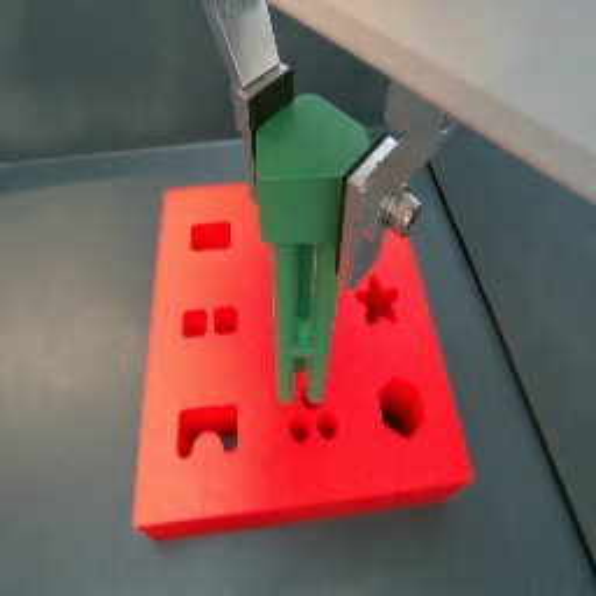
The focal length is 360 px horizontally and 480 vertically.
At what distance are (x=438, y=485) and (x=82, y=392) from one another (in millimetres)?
297

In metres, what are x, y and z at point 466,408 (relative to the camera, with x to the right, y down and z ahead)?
(0.159, 0.075, 0.327)

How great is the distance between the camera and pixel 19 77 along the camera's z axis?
388 millimetres

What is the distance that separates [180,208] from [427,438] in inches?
10.39

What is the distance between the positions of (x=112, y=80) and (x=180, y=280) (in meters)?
0.223

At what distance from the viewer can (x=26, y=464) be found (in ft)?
0.957

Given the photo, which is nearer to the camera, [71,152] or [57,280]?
[57,280]

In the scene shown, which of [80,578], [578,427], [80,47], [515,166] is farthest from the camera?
[80,47]

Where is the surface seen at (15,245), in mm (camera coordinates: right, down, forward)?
(-296, -42, 386)

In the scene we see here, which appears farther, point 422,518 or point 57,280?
point 57,280

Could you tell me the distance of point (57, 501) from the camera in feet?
0.922

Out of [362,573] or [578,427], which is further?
[578,427]

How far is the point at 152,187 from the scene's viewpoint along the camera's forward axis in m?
0.429

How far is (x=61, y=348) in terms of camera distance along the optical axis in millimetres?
337

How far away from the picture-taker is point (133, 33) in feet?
1.255

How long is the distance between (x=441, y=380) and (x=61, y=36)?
44.4cm

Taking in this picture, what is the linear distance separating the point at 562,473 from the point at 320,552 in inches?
8.15

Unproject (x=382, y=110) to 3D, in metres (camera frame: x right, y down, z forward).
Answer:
(0.121, -0.185, 0.477)

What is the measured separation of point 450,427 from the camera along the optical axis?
266 millimetres

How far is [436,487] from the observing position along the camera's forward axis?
25.2 cm

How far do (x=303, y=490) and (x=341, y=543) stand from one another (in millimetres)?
62

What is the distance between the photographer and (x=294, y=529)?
0.279 metres

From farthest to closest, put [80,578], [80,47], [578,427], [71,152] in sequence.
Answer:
1. [71,152]
2. [80,47]
3. [578,427]
4. [80,578]
